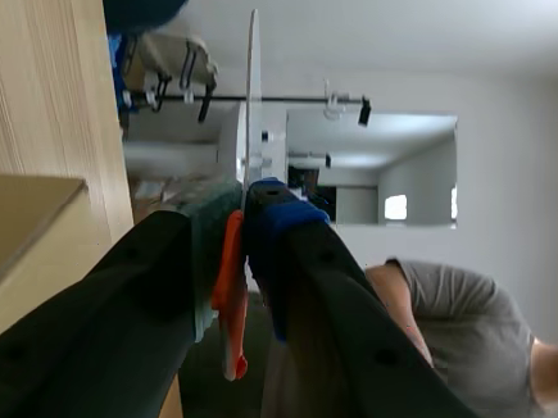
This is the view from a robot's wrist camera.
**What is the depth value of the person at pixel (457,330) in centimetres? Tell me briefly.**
Looks like 98 centimetres.

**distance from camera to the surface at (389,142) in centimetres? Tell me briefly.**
280 centimetres, roughly.

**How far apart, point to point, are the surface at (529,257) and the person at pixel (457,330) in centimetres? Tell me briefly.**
About 167 centimetres.

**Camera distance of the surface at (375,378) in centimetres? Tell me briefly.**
Roughly 6 centimetres from the viewpoint.

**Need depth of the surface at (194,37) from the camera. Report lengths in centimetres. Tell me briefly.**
Close to 212 centimetres.

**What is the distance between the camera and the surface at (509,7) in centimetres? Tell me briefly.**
Maybe 175 centimetres.

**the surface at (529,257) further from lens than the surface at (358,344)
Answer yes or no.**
Yes.

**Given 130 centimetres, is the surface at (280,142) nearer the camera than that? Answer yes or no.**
No.

